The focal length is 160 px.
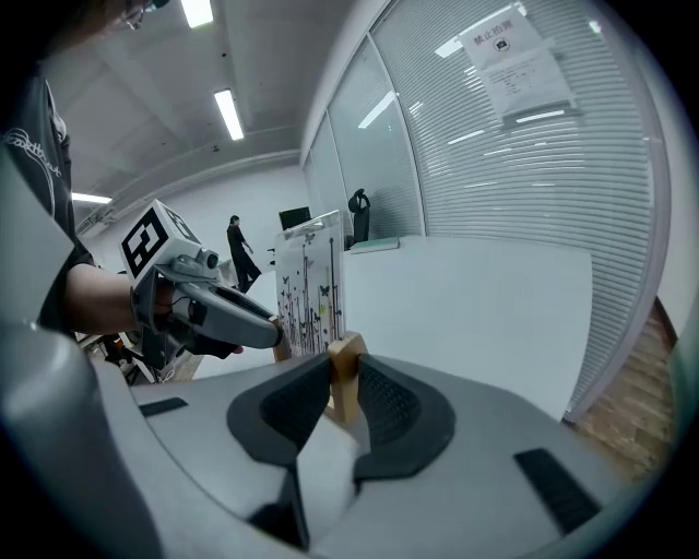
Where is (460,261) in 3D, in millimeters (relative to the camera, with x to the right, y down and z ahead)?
(347, -47, 444)

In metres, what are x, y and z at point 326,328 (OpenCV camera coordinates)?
(-0.016, 0.040, 0.124)

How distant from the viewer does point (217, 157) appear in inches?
98.36

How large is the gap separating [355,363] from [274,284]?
2.007ft

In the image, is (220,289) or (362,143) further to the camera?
(362,143)

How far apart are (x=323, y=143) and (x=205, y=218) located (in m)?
3.158

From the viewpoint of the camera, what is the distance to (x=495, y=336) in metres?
0.171

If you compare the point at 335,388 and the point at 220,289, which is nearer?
the point at 335,388

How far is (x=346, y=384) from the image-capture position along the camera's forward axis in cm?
10.4

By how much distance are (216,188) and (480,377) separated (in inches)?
186.47

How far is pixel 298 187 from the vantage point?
3610mm

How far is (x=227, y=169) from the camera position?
110.22 inches

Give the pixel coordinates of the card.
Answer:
[309, 293]

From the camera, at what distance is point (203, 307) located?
0.391 ft

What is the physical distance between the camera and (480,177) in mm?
545

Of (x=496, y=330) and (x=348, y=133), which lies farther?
(x=348, y=133)

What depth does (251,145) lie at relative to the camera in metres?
2.685

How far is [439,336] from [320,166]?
2.914 m
